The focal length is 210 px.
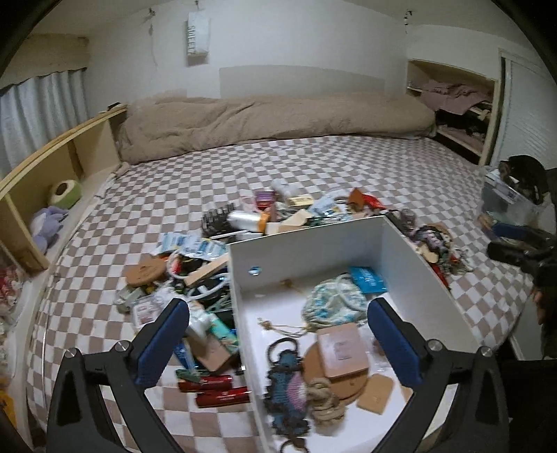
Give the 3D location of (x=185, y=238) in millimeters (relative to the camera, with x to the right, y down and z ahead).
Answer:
(-195, 7, 422)

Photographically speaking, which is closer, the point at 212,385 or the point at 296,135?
the point at 212,385

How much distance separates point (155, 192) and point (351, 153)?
796 mm

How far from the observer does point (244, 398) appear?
0.21m

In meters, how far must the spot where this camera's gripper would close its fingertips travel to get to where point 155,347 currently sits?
0.08

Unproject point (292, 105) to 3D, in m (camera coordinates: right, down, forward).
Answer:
(0.081, -0.672, 0.956)

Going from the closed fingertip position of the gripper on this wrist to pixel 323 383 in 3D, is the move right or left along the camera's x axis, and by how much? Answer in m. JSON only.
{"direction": "right", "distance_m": 0.053}

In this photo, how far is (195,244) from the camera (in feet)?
1.30

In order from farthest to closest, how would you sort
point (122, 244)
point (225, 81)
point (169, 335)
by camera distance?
point (225, 81), point (122, 244), point (169, 335)

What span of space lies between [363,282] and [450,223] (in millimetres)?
423

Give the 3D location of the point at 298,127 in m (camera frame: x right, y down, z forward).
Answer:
(0.107, -0.526, 0.943)

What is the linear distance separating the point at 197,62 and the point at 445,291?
1357mm

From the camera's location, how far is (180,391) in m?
0.20

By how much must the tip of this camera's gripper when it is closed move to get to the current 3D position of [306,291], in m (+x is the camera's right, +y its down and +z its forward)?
(0.050, 0.059, 0.212)

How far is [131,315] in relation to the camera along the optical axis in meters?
0.28

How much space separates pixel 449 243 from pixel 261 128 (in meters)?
0.90

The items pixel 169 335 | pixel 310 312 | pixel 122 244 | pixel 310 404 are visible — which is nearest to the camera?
pixel 169 335

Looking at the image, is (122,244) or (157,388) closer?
(157,388)

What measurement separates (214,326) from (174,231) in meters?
0.29

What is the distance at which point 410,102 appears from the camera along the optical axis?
103.7cm

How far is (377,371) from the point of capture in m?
0.23

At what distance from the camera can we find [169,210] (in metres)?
0.53

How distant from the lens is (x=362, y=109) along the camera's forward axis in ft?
3.21

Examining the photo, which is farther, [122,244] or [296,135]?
[296,135]

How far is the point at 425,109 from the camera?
101.0 centimetres

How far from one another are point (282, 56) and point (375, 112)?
0.63 meters

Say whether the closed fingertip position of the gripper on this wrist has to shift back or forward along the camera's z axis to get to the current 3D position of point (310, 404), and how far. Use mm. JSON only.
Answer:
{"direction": "forward", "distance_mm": 61}
